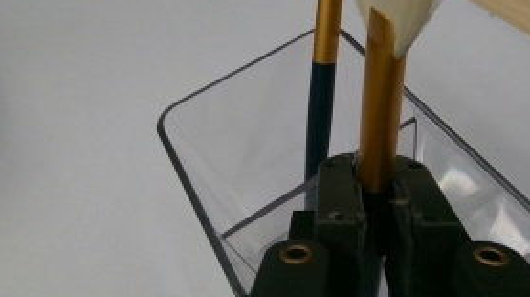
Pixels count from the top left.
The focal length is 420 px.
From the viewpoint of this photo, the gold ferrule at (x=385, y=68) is 0.084 meters away.
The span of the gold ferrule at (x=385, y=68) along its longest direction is 0.037 meters.
